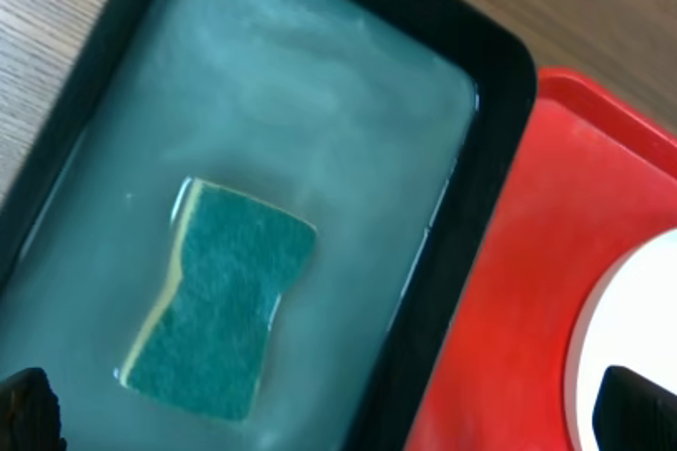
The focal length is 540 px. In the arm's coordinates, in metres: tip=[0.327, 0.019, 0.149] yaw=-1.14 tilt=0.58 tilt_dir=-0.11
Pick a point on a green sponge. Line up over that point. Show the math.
Green sponge: pixel (243, 245)
Where the gripper would land: (219, 298)
Offset right in the image ≈ 0.010 m
Offset up in the image ≈ 0.022 m
Image right, in the arm's axes = (cos(yaw), sin(yaw)) = (cos(-1.14), sin(-1.14)) = (0.418, -0.909)
Image up, in the arm's axes = (-sin(yaw), cos(yaw)) = (0.909, 0.418)
Move = offset right × image right + offset up × image up = 0.010 × (0.418, -0.909) + 0.022 × (0.909, 0.418) = (0.024, 0.000) m
Goal = tip + move = (0.327, 0.019) + (0.024, 0.000) = (0.351, 0.019) m
Length of the move = √(0.024² + 0.000²) = 0.024 m
Lined up before moving (within 0.02 m)? 0.024 ≥ 0.02, so no
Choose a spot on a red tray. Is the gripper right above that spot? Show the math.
Red tray: pixel (609, 182)
Where the gripper would land: (219, 298)
Offset right in the image ≈ 0.236 m
Offset up in the image ≈ 0.058 m
Image right, in the arm's axes = (cos(yaw), sin(yaw)) = (cos(-1.14), sin(-1.14)) = (0.418, -0.909)
Image up, in the arm's axes = (-sin(yaw), cos(yaw)) = (0.909, 0.418)
Move = offset right × image right + offset up × image up = 0.236 × (0.418, -0.909) + 0.058 × (0.909, 0.418) = (0.151, -0.190) m
Goal = tip + move = (0.327, 0.019) + (0.151, -0.190) = (0.478, -0.171) m
Length of the move = √(0.151² + (-0.190)²) = 0.243 m
Lined up (within 0.02 m)? 0.243 ≥ 0.02, so no
